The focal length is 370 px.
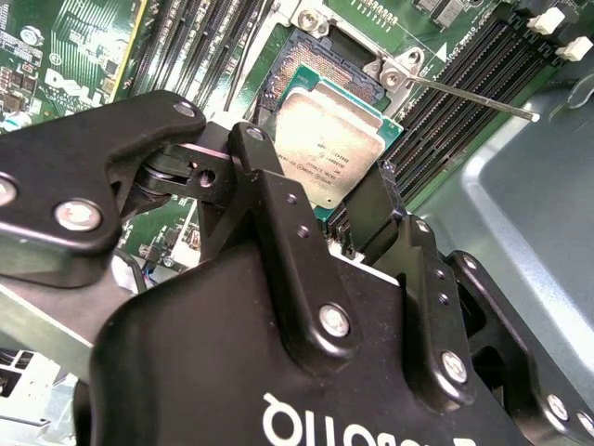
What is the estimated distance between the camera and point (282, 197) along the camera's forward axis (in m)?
0.089

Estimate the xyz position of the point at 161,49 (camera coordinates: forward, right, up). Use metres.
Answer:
(0.159, -0.058, 0.075)

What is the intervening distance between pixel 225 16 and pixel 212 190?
0.088m

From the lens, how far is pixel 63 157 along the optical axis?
6.9 centimetres

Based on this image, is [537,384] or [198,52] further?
[198,52]

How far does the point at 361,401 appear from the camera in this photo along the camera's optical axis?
65 millimetres

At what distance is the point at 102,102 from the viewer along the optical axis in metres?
0.177

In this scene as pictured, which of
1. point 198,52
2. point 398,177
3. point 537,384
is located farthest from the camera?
point 398,177

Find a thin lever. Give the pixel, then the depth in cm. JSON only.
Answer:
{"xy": [473, 98], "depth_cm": 13.1}

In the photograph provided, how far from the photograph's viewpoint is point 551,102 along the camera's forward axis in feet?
0.576

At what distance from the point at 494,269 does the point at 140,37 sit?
6.85 inches

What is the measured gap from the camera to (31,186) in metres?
0.061

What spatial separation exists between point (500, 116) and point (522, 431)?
15.4 cm

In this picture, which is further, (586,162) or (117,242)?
(586,162)

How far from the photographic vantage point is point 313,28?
154 mm

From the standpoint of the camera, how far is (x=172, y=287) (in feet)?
0.212

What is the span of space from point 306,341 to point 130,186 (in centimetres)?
6.2

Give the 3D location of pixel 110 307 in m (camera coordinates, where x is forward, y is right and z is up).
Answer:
(0.064, -0.032, -0.015)

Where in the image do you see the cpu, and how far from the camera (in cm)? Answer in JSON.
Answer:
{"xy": [329, 153], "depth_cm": 14.6}
